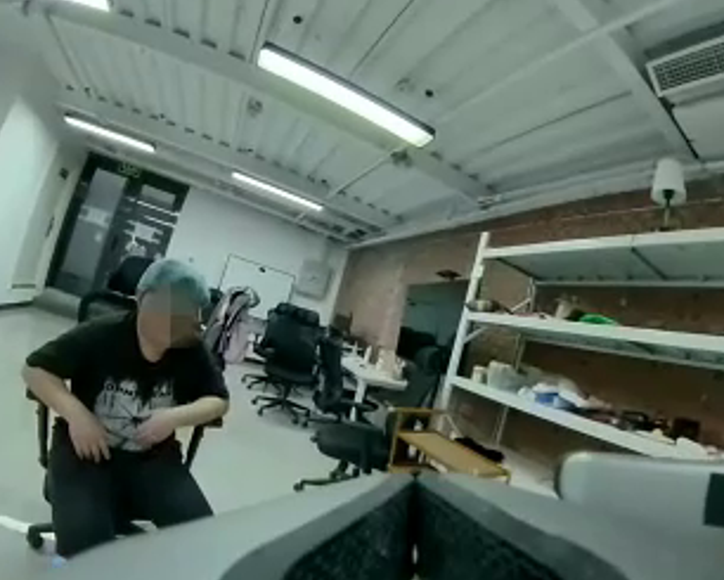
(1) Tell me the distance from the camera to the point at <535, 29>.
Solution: About 1.51 m
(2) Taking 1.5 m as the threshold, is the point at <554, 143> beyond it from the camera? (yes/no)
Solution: Yes
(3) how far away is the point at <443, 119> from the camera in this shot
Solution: About 2.50 m
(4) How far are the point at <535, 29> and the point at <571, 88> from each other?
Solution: About 0.50 m
